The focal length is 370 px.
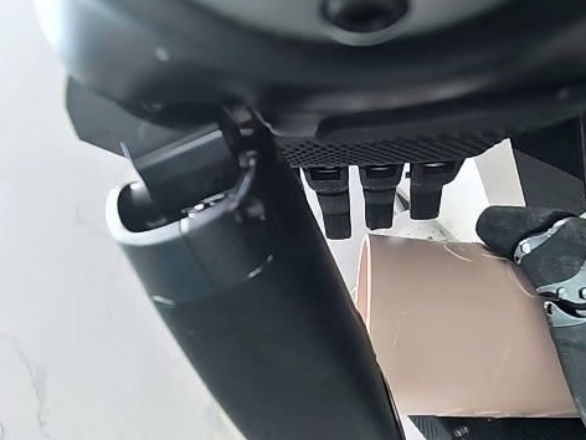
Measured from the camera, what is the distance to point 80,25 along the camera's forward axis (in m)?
0.05

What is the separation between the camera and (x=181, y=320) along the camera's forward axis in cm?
6.2

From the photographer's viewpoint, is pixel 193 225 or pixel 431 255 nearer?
pixel 193 225

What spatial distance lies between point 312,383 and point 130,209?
0.04 m

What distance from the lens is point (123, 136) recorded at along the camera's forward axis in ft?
0.20

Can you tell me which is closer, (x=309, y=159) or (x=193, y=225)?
(x=193, y=225)

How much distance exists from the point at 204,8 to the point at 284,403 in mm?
64

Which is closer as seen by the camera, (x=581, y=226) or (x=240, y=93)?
(x=240, y=93)

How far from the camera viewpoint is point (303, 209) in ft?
0.22

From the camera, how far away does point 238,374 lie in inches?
2.61

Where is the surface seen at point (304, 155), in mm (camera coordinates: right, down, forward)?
(3, -14, 82)

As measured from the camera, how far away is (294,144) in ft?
0.24

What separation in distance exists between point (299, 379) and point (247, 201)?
0.115ft

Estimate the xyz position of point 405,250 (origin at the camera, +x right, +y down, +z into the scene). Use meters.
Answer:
(0.043, 0.011, 0.138)

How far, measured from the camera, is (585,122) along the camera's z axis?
39.0 cm

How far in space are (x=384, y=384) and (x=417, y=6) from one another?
7.2cm

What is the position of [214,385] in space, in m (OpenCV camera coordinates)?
(-0.014, 0.030, 0.067)

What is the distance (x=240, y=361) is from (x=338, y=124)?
43 mm

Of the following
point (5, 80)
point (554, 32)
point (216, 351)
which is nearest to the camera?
point (554, 32)

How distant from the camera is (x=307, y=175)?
0.440 feet

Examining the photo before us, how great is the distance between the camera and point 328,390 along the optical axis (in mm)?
69

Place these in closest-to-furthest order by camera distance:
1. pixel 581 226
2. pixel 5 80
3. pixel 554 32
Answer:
pixel 554 32
pixel 581 226
pixel 5 80
